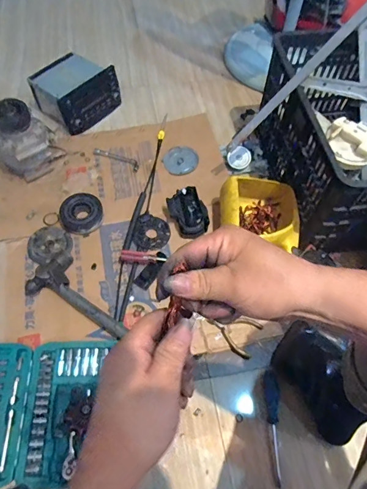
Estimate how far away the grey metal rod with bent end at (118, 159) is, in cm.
103.6
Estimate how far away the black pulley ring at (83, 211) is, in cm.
91.9
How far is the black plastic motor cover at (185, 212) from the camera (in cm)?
90.3
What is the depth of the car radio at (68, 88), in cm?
110.7
